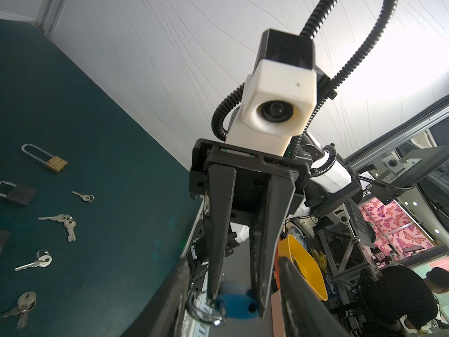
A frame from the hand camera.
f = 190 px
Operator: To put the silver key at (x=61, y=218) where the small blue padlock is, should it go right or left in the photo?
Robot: right
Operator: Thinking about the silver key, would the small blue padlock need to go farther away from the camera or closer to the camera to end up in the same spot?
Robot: farther
